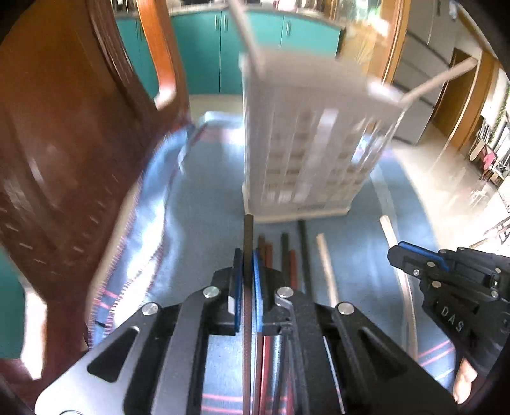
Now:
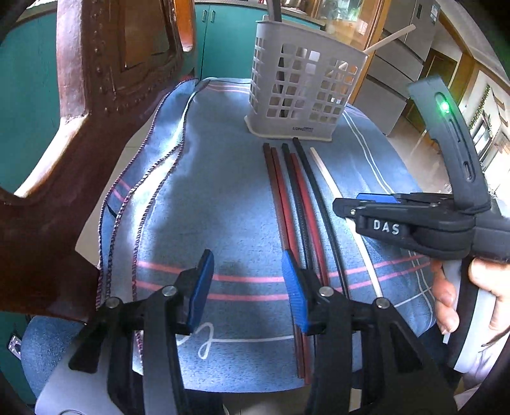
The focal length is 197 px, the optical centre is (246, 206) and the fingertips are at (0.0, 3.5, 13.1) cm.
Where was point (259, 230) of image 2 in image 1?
[232, 357]
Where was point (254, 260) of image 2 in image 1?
[226, 384]
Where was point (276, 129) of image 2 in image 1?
[277, 212]
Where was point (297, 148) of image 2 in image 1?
[301, 237]
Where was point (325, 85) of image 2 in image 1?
[344, 154]
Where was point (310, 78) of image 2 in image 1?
[322, 149]
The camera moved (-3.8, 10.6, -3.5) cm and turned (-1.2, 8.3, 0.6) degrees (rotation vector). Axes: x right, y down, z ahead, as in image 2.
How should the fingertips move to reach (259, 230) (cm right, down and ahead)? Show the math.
Same point in image 1: (232, 357)
Lens distortion: too large to triangulate
Depth by eye ≈ 16.5 cm
Right of the camera = (x - centre x) × depth / focal length = (259 - 246) × 16.5 / 197 = 1.1 cm
Down from the camera = (y - centre y) × depth / focal length = (230 - 206) × 16.5 / 197 = 2.0 cm
From the fingertips = (right, down, depth) - fingertips = (1.1, 2.0, 16.5) - (0.0, 3.5, 13.1) = (1.1, -1.5, 3.4) cm
Would closing now pinch that exact spot? no
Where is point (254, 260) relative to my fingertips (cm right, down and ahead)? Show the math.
Same point in image 1: (226, 384)
Lens distortion: too large to triangulate
Depth by eye ≈ 14.8 cm
Right of the camera = (x - centre x) × depth / focal length = (254 - 246) × 14.8 / 197 = 0.6 cm
Down from the camera = (y - centre y) × depth / focal length = (260 - 206) × 14.8 / 197 = 4.1 cm
From the fingertips = (right, down, depth) - fingertips = (0.6, 4.1, 14.8) - (0.0, 3.5, 13.1) = (0.6, 0.6, 1.7) cm
Would closing now pinch that exact spot? maybe
